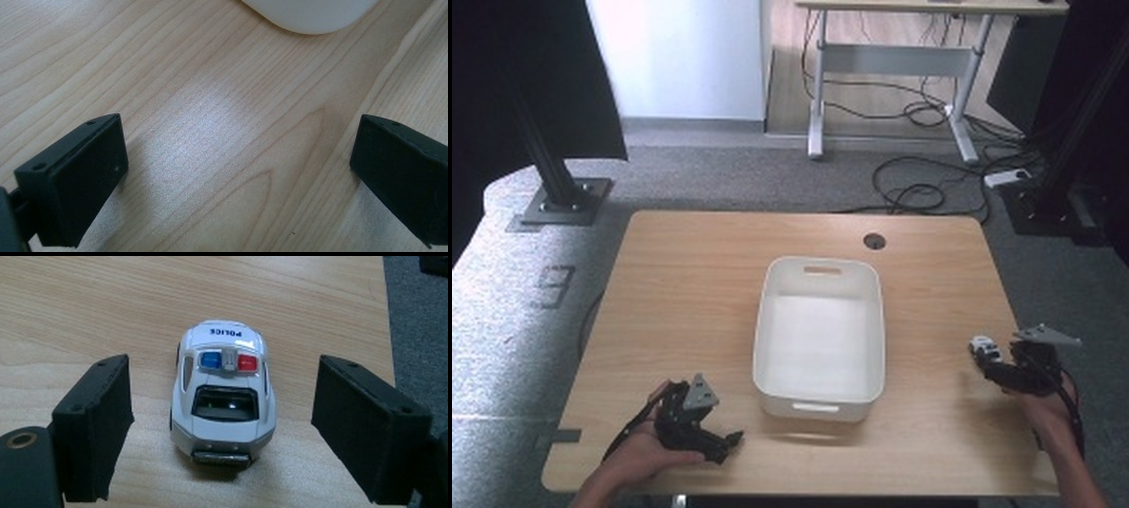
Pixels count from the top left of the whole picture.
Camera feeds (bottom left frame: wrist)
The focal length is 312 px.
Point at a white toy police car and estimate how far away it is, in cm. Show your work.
Position in the image: (222, 392)
Edge pixels: (174, 387), (273, 396)
Span in the image = sqrt((273 - 174)^2 + (396 - 387)^2) = 99 px
Actual span ≈ 3.8 cm
Depth = focal length * actual span / span in the image = 312 * 3.8 / 99 = 12.0 cm
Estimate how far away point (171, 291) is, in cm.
18.0
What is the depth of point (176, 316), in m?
0.170
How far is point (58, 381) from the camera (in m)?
0.148
